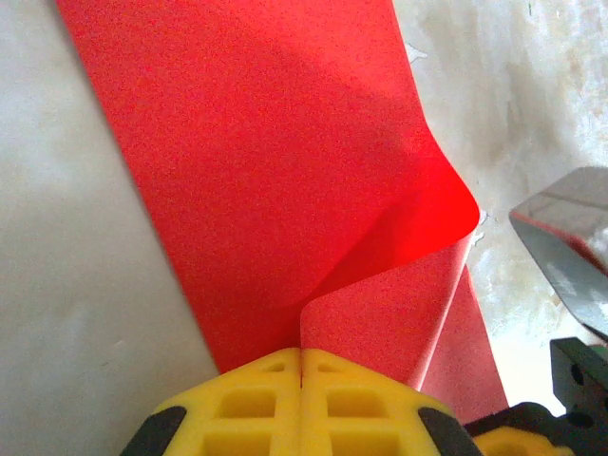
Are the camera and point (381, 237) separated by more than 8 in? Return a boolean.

false

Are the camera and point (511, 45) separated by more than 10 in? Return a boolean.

false

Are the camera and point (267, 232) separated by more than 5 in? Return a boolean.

false

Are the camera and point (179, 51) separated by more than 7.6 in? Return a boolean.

false

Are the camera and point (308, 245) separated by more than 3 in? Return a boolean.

true

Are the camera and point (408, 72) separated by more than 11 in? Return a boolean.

false

